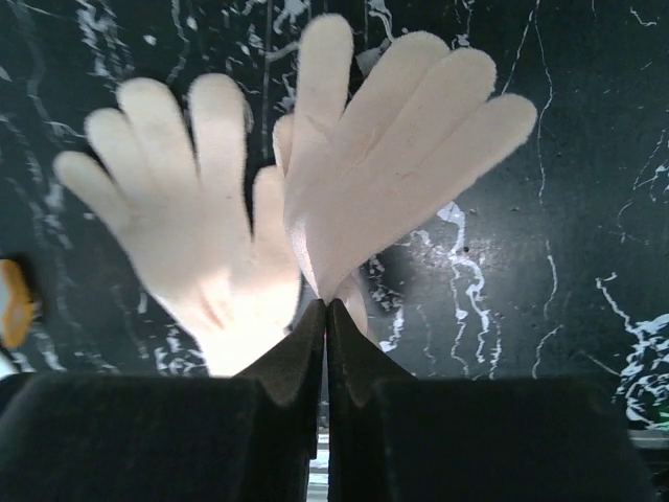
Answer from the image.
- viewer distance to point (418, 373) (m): 0.29
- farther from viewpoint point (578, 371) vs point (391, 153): point (578, 371)
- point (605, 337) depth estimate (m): 0.25
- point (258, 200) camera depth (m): 0.24
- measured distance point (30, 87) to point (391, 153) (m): 0.23
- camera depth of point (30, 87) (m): 0.24
